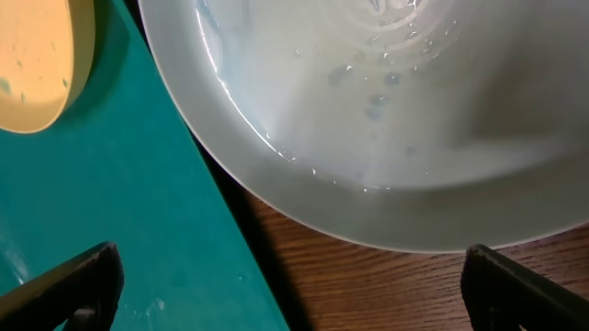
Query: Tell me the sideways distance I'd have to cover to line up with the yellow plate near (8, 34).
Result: Left: 0.168 m.
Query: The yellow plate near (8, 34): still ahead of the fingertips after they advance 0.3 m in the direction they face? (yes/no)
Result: No.
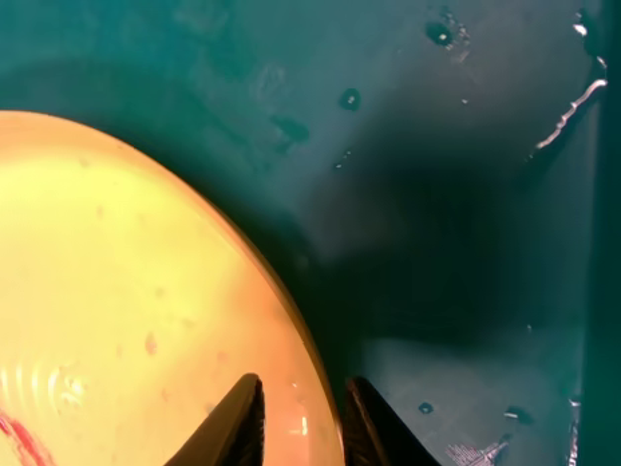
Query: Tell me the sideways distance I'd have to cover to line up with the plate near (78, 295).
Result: Left: 0.067 m.
